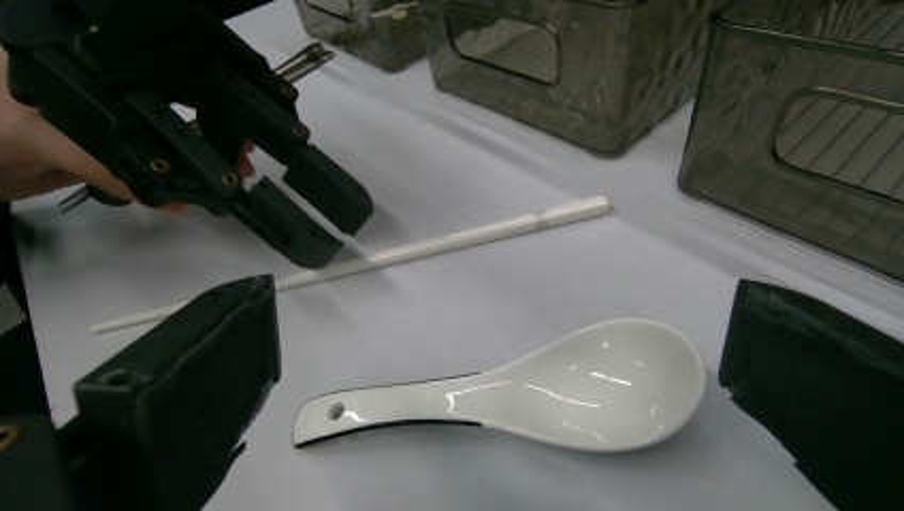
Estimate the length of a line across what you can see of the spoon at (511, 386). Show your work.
Actual size ≈ 10.2 cm
Endpoints: (376, 386), (704, 386)
Size in pixels = 704 - 376 = 328 px
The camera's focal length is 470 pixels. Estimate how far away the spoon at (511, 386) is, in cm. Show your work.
Depth = focal length · actual size / size in pixels = 470 · 10.2 / 328 = 14.6 cm
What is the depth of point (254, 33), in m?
0.471
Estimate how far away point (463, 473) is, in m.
0.144
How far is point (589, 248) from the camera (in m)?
0.196
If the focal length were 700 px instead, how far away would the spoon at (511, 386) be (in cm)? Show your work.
Depth = focal length · actual size / size in pixels = 700 · 10.2 / 328 = 21.8 cm
